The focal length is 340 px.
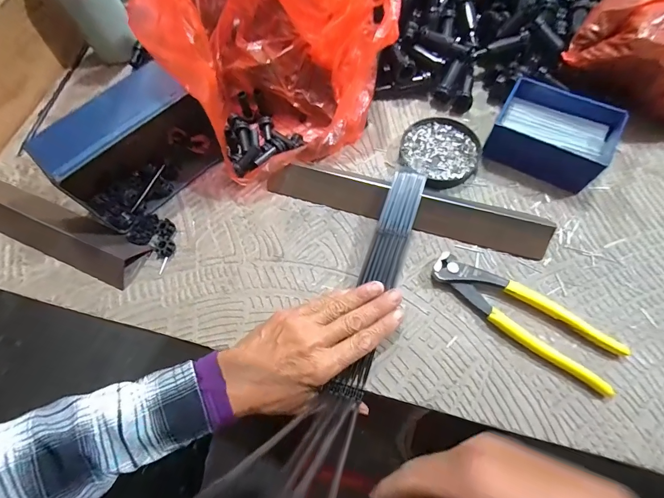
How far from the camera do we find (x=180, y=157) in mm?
383

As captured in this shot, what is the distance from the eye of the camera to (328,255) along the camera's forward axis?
33.7 cm

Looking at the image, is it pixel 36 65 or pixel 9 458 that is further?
pixel 36 65

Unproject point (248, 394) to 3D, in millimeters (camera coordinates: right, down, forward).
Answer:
(-64, 111, 258)

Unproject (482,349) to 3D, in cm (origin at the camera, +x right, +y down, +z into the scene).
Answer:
(13.0, 8.7, 29.3)

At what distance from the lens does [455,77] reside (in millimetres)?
402

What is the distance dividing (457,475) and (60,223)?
1.320 ft

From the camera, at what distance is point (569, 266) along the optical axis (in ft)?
1.05

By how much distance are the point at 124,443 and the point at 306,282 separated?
181 millimetres

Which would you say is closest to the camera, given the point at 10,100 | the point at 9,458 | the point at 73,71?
the point at 9,458

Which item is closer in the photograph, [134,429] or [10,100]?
[134,429]

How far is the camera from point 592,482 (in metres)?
0.19

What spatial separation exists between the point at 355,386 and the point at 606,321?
0.23 meters

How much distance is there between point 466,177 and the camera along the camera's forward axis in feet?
1.20

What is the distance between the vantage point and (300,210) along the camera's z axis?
35.9 cm

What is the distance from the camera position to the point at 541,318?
0.992 feet

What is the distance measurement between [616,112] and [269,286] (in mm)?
389

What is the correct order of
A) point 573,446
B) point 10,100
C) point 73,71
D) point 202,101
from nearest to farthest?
1. point 573,446
2. point 202,101
3. point 10,100
4. point 73,71

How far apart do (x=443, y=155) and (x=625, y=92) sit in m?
0.20

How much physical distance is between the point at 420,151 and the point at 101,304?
1.197 ft

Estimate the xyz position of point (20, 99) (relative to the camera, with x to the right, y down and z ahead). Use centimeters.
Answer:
(-39.5, -19.0, 43.1)

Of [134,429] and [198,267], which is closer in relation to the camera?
[134,429]

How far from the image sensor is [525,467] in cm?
19.6
